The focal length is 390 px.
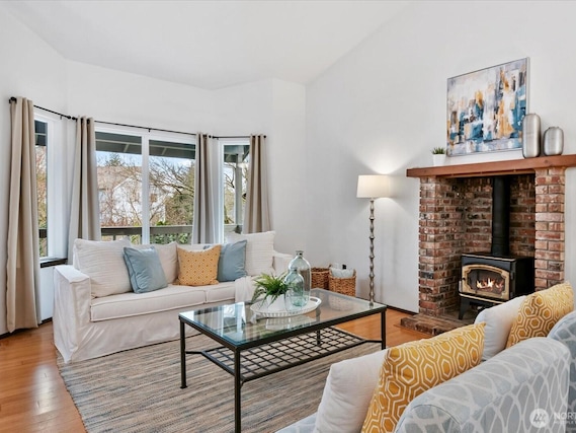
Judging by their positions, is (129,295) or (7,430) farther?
(129,295)

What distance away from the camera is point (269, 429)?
2147 millimetres

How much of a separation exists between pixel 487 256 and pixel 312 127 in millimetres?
2944

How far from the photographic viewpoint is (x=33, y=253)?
3910 millimetres

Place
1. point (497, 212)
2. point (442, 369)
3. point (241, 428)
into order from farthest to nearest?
point (497, 212) > point (241, 428) > point (442, 369)

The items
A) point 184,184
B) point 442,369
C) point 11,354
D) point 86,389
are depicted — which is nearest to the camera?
point 442,369

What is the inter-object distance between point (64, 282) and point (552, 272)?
13.2 feet

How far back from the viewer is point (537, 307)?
5.48 feet

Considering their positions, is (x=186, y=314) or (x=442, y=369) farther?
(x=186, y=314)

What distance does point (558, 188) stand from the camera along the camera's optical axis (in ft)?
10.6

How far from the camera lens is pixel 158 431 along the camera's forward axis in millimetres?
2127

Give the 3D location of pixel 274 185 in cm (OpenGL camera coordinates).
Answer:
(-18, 43, -546)

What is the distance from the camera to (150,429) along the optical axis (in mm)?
2146

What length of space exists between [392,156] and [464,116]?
92 cm

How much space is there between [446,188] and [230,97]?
320 cm

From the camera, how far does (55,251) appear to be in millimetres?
4459

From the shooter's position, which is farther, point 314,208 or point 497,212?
point 314,208

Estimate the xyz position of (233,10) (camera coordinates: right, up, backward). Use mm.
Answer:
(-552, 2087, -4026)

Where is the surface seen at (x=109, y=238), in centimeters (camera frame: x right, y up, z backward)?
(-217, -27, -489)

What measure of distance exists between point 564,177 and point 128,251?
3802 mm

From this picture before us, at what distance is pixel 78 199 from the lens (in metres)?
4.40

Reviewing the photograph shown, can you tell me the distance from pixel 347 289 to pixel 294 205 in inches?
60.2

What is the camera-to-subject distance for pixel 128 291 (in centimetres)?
355
